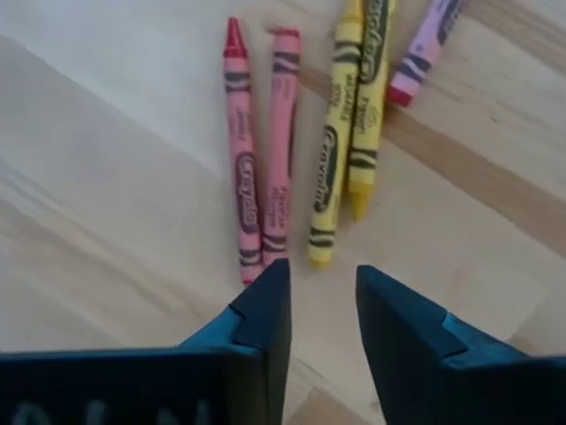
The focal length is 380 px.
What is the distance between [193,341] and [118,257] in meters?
0.111

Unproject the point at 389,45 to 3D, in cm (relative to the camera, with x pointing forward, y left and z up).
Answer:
(11.9, -3.4, 5.2)

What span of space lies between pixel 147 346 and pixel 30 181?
8.6cm

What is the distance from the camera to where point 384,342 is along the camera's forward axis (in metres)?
0.082

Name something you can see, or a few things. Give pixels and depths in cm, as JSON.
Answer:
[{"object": "red crayon", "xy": [239, 150], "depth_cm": 13.3}, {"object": "purple crayon", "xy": [427, 47], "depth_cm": 11.6}, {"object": "pink crayon", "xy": [280, 149], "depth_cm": 13.1}]

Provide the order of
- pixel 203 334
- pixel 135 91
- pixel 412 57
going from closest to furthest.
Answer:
1. pixel 203 334
2. pixel 412 57
3. pixel 135 91

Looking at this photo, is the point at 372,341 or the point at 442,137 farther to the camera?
the point at 442,137

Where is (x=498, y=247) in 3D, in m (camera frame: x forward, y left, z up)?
(0.128, -0.074, -0.012)

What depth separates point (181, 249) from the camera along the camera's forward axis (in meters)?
0.154

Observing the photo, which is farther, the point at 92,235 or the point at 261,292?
the point at 92,235

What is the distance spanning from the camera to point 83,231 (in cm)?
16.2

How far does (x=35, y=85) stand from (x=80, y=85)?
0.020 meters

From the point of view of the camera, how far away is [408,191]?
0.427 ft

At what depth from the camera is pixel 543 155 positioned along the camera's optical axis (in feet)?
0.389

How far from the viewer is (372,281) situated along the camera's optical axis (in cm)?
9.1

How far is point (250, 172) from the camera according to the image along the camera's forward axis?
134mm

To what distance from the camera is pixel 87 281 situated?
16.7 cm

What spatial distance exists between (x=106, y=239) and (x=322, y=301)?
0.301 feet
